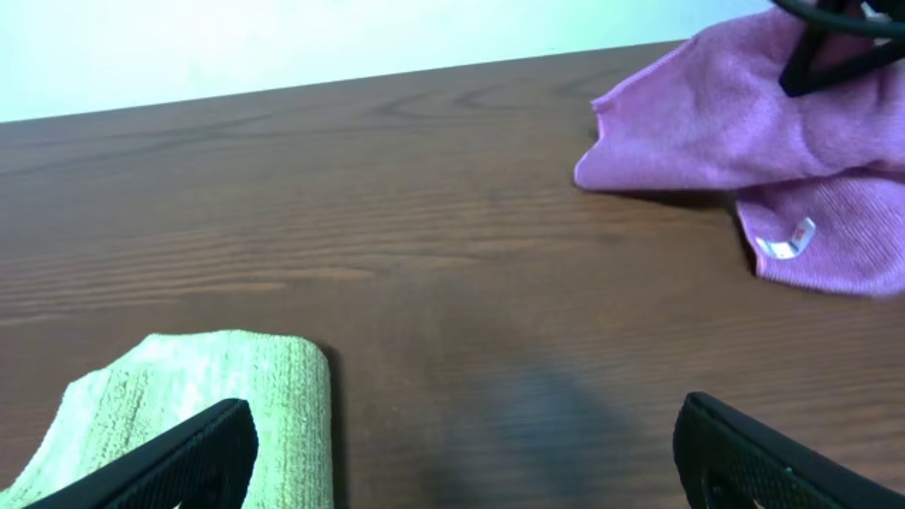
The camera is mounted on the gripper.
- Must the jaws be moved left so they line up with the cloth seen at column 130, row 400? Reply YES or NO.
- YES
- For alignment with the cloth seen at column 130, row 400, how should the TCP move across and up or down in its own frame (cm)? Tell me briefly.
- Go 16.3 centimeters to the left and 9.4 centimeters down.
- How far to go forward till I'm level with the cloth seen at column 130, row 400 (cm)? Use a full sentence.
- The fingertips would come level with the cloth seen at column 130, row 400 after a forward move of 10.2 centimeters.
